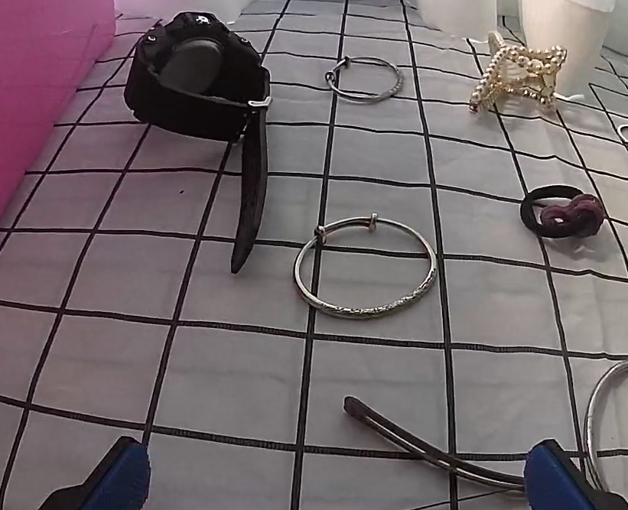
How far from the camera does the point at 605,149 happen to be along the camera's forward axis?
0.243 metres

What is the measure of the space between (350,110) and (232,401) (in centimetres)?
16.4

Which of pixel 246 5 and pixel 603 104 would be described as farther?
pixel 246 5

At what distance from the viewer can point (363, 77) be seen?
266 mm

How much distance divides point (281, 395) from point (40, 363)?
0.088m

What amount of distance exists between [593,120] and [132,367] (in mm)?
301

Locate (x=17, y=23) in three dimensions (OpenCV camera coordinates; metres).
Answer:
(-0.134, -0.110, 0.164)

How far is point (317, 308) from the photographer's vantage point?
161mm

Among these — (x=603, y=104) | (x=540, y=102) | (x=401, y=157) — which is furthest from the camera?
(x=603, y=104)

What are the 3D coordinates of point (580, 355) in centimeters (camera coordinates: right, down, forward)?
(9.9, 3.6, 15.2)

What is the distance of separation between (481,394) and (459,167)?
11.3 cm

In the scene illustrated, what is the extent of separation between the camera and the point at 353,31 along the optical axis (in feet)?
1.008

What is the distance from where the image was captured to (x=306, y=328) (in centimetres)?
15.7

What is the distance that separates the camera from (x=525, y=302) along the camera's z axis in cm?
16.7

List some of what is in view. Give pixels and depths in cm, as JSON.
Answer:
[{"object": "black watch", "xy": [197, 74], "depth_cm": 21.8}]

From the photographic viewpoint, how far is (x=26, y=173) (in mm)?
207

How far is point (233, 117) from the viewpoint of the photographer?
201 millimetres
